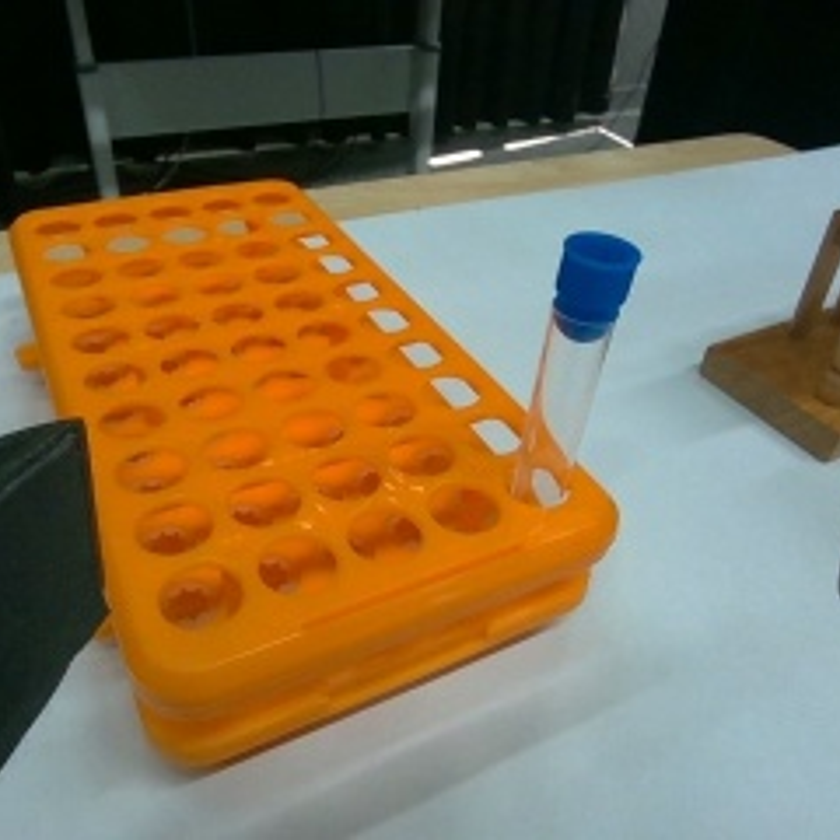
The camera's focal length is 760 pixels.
What's the minimum gripper opening that fits around the blue-capped test tube at (603, 257)?

1.4cm

Quick one: depth of the varnished wooden stand?

31.5cm

